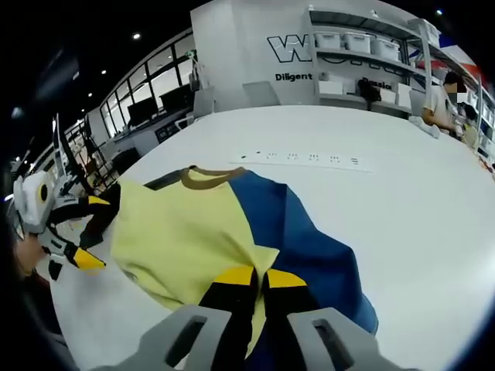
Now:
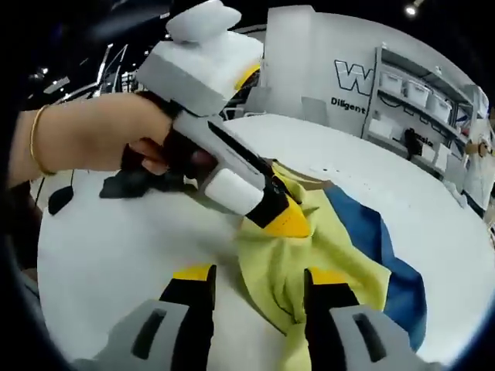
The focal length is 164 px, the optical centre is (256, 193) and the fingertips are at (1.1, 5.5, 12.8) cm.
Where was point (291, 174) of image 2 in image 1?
[203, 176]
